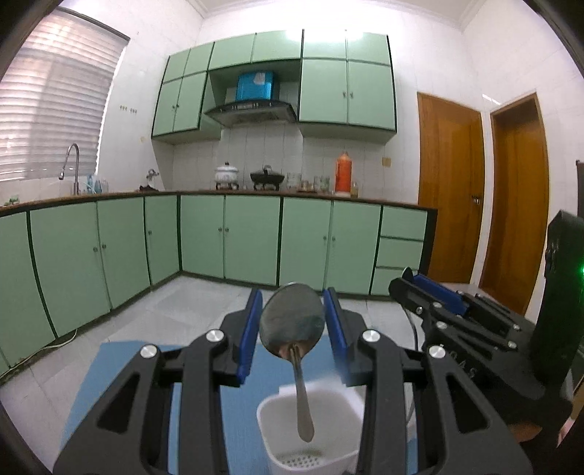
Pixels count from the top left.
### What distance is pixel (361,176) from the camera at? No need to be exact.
approximately 2.0 m

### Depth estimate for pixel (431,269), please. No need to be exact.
approximately 2.1 m

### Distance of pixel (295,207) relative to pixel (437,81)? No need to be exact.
approximately 2.3 m

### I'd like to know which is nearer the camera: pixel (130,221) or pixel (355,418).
pixel (355,418)

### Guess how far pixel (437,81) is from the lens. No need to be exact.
approximately 1.7 m

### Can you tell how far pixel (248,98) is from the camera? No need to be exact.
approximately 1.8 m

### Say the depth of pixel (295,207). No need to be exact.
approximately 1.6 m

